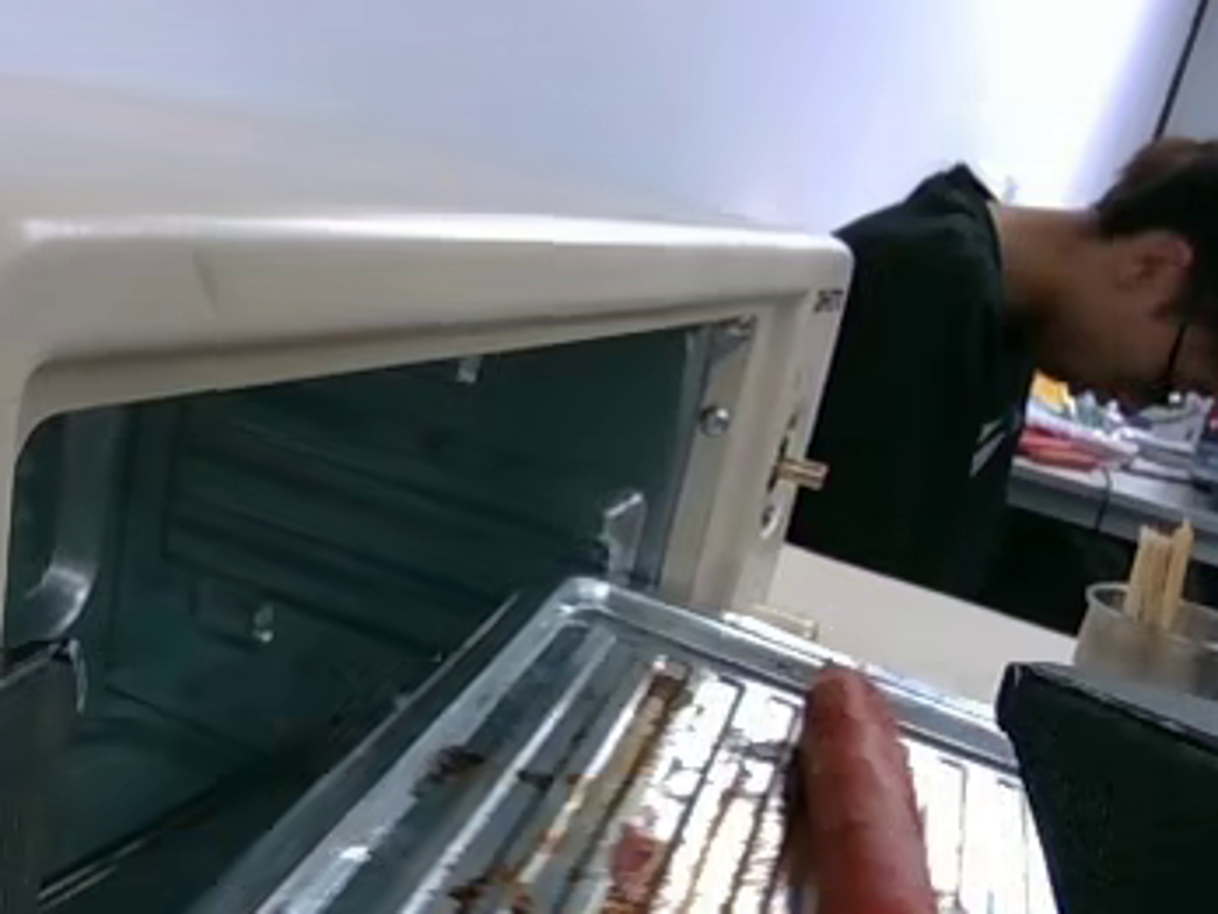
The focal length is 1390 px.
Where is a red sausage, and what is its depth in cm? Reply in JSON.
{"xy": [855, 789], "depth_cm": 29.6}
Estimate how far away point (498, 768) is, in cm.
30.0
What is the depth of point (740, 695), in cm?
36.5
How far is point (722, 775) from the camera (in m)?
0.321
